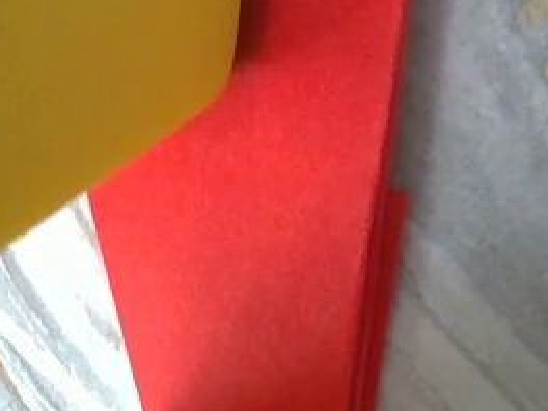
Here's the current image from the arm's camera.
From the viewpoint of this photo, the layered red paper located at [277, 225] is 8.0 cm away.
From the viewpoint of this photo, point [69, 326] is 10.1 cm away.
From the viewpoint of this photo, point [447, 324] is 7.5 cm away.
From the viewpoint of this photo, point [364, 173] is 7.4 cm away.
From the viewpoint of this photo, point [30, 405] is 10.8 cm away.
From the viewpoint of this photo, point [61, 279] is 10.0 cm away.
